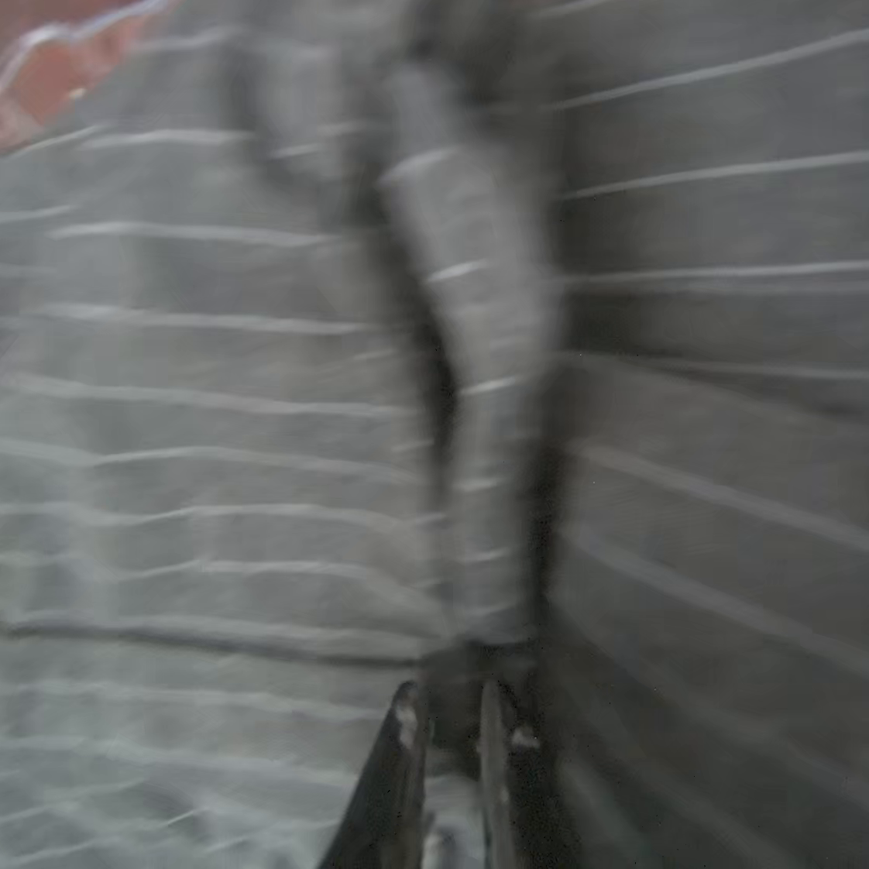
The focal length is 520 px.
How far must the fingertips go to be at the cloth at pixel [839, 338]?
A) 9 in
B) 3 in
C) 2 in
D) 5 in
B) 3 in
